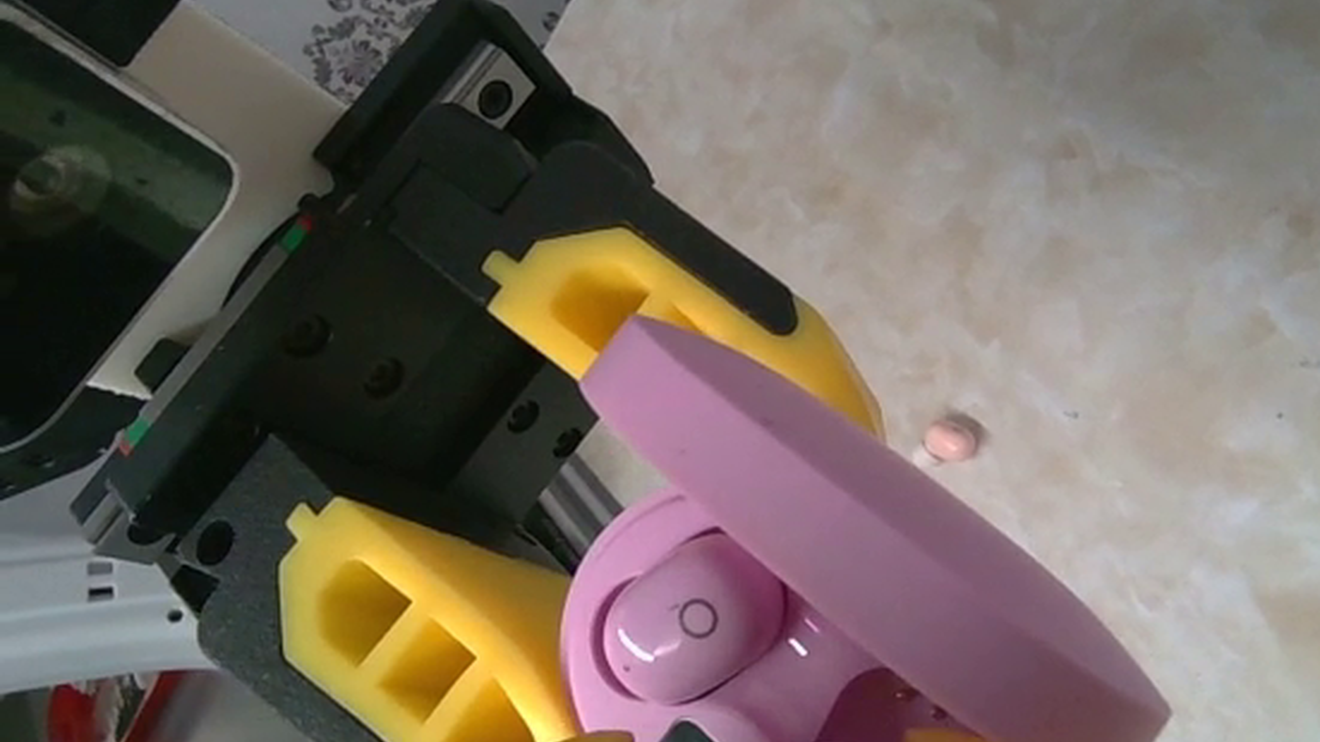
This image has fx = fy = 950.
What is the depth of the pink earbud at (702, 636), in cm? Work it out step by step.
Actual size ≈ 1.4 cm
Endpoints: (652, 569), (731, 674)
Apparent size = √((731 - 652)² + (674 - 569)²) = 131 px
Distance = focal length · actual size / apparent size = 950 · 1.4 / 131 = 10.2 cm
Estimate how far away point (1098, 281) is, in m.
0.368
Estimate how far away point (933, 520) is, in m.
0.077
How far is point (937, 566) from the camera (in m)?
0.067
